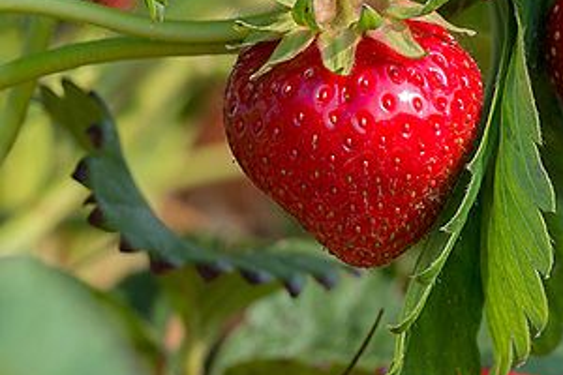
Query: What's the range from the camera to the green calyx at pixel (348, 21)?
Result: 0.331m
Query: Point (351, 325) or point (503, 270): which one is farther away from the camera?
Result: point (351, 325)
Query: If you measured straight from the green calyx at pixel (348, 21) to point (359, 45) with a ruler, what would you get?
Result: 0.005m
Query: So is the small red strawberry at pixel (355, 107) further from the camera than 0.18m, would you say?
Result: yes
Query: What depth does the camera see the green leaf at pixel (479, 248) at?
Result: 0.353m
Query: distance camera point (359, 45)
Result: 0.334m
